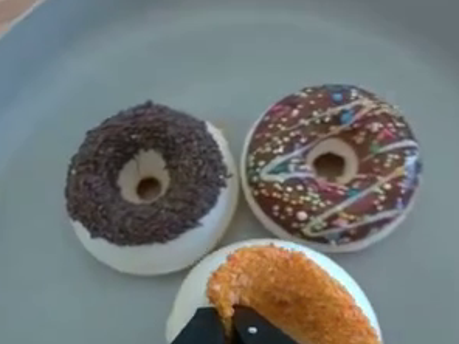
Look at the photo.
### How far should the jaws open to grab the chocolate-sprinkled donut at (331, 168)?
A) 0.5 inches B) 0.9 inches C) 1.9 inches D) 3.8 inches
C) 1.9 inches

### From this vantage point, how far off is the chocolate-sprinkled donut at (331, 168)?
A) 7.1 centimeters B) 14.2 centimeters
B) 14.2 centimeters

